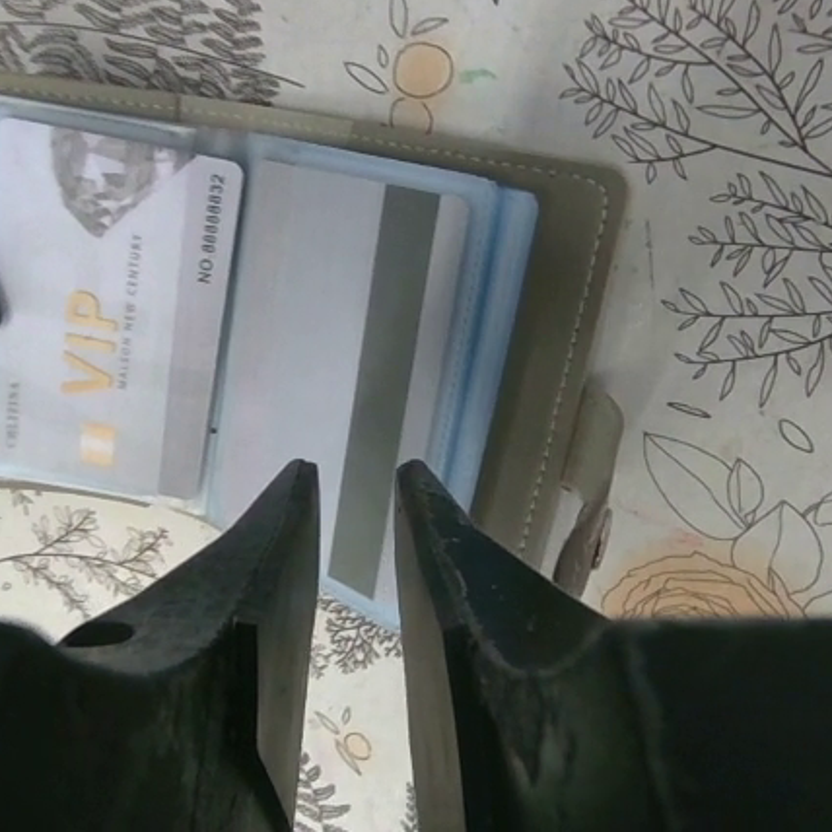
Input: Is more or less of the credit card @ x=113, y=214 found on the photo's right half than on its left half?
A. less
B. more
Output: A.
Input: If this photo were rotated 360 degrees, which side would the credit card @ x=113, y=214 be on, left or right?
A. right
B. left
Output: B.
